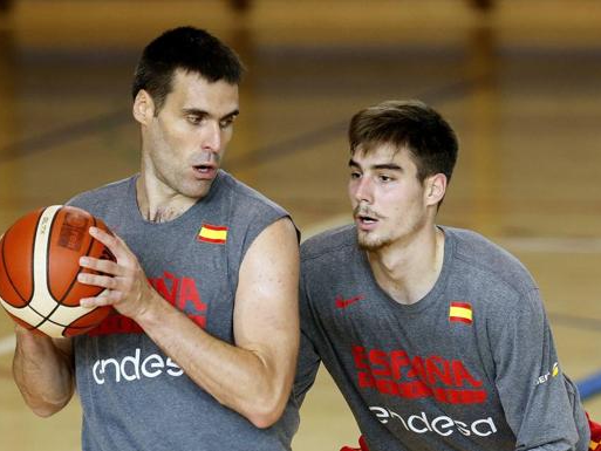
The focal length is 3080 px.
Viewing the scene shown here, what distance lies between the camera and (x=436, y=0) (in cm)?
3413

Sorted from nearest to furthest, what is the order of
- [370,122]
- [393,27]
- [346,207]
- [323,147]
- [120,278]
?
[120,278], [370,122], [346,207], [323,147], [393,27]

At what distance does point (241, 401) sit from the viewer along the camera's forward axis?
24.4 ft

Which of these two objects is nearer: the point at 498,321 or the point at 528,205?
the point at 498,321

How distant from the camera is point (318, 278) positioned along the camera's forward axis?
8.99m

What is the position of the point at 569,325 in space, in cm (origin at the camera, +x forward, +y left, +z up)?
(1518, -133, -49)

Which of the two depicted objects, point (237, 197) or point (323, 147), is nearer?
point (237, 197)

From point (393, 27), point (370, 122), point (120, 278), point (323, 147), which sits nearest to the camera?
point (120, 278)

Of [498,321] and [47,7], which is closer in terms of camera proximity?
[498,321]

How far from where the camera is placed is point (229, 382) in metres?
7.37

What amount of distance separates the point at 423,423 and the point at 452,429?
87 mm

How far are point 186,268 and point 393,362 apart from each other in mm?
1091

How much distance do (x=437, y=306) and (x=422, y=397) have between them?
14.3 inches

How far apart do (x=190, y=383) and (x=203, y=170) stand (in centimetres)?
54

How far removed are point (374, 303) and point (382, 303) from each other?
0.11 ft

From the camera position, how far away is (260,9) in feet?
112

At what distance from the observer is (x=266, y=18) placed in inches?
1324

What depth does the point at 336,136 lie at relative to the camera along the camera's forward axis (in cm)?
2449

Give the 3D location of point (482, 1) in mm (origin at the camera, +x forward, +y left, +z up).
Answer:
(33979, -2004, 2470)

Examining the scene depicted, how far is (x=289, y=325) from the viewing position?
7648 mm

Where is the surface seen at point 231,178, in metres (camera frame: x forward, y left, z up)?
(8.12, 0.18, 0.12)

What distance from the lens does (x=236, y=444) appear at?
7812 mm

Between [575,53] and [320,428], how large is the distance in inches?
726
